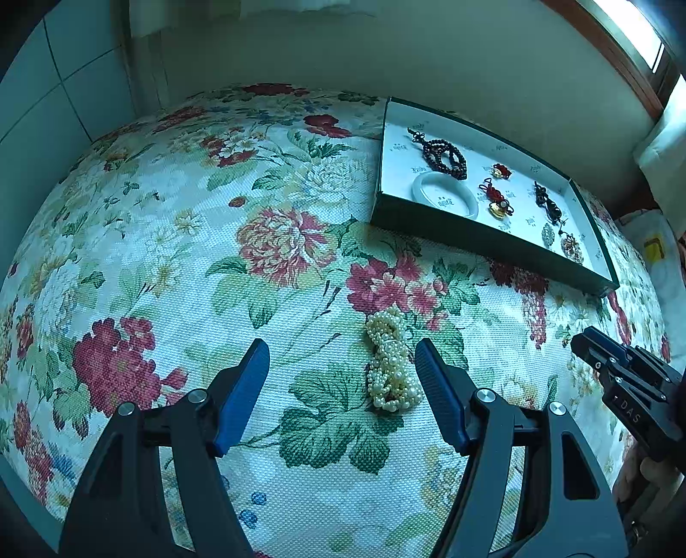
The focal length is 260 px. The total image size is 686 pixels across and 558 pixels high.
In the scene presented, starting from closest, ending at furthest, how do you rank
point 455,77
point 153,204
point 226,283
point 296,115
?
point 226,283
point 153,204
point 296,115
point 455,77

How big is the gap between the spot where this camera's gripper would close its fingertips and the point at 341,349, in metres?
0.03

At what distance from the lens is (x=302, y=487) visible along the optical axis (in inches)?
4.34

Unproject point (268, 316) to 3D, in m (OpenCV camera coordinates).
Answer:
(-0.046, 0.024, 0.158)

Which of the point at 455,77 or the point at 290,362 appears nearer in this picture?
the point at 290,362

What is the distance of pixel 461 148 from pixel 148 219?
373 millimetres

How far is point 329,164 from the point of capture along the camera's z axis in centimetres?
23.9

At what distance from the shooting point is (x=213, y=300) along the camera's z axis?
0.16 metres

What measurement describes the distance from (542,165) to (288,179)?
0.38 m

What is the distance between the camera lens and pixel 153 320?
142mm

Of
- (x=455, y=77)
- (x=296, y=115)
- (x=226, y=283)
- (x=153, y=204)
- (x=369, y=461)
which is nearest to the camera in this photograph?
(x=369, y=461)

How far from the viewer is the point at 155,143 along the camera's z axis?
0.777 ft

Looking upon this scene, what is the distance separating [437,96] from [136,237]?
1.809 ft

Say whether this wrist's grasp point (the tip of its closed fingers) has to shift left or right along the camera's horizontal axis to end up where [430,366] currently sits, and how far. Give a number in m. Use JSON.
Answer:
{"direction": "right", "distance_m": 0.035}

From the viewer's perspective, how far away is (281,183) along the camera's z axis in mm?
217

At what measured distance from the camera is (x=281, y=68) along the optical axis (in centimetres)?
38.6

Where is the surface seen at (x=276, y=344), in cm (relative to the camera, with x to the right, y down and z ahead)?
(-3.9, 4.0, 15.1)

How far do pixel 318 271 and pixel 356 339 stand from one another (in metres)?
0.05

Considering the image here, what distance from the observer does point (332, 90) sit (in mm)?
388

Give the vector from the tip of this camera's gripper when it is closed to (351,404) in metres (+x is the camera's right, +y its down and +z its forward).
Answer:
(0.006, 0.038, 0.009)

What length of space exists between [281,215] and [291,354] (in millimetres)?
107

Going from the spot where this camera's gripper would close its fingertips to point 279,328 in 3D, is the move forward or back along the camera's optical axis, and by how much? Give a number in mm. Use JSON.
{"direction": "forward", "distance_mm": 25}

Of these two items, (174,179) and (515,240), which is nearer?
(515,240)

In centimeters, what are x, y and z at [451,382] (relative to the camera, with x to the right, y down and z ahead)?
(3.9, 3.7, 8.3)

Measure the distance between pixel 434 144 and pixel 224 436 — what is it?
0.33 metres

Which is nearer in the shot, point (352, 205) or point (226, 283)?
point (226, 283)

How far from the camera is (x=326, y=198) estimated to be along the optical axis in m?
0.21
